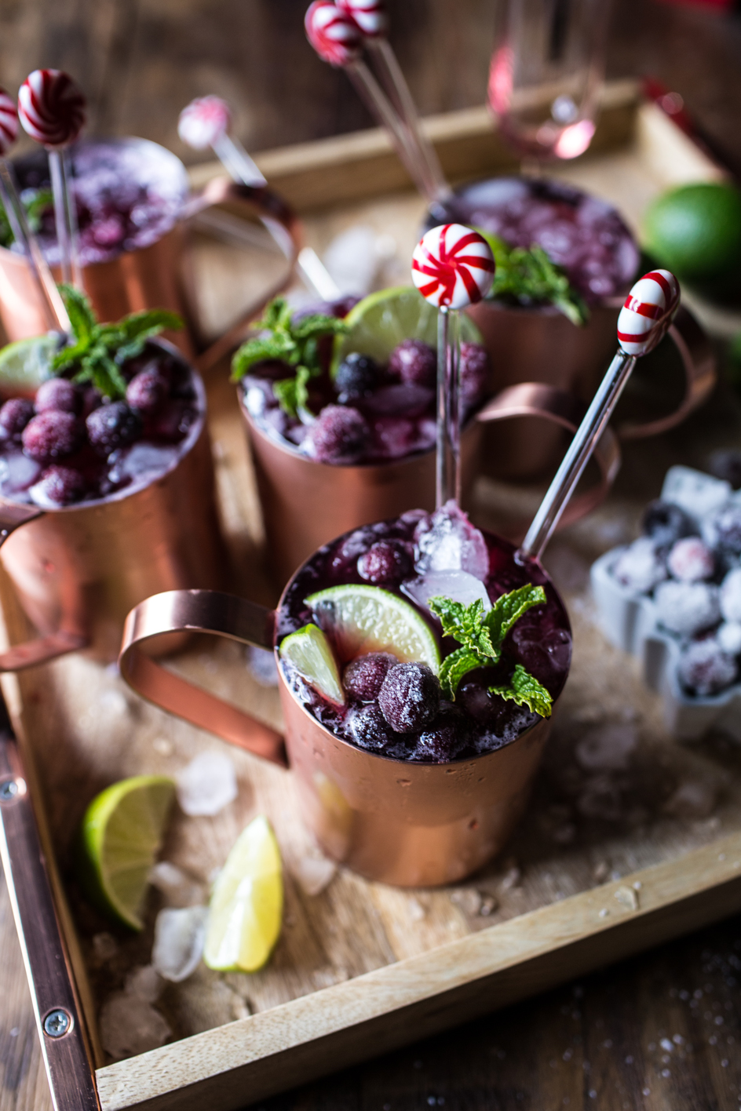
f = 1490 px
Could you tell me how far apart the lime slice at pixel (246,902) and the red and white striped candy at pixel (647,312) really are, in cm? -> About 21.3 cm.
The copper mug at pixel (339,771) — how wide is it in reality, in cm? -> About 9.9 cm.
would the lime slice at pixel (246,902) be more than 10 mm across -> Yes.
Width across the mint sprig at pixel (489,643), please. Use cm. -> About 4.1 cm.
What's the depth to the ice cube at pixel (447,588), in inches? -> About 16.6 in.
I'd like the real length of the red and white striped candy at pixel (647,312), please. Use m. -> About 0.024 m.
